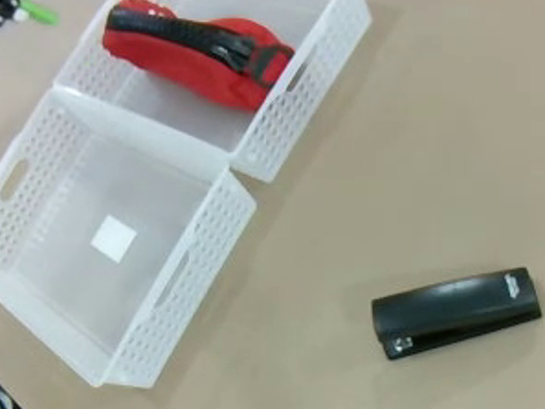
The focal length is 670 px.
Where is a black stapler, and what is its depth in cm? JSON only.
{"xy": [417, 321], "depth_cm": 45.6}
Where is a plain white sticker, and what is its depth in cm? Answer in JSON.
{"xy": [114, 235], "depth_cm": 65.1}
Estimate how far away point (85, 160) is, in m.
0.70
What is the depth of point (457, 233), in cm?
51.1
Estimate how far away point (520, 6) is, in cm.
55.5
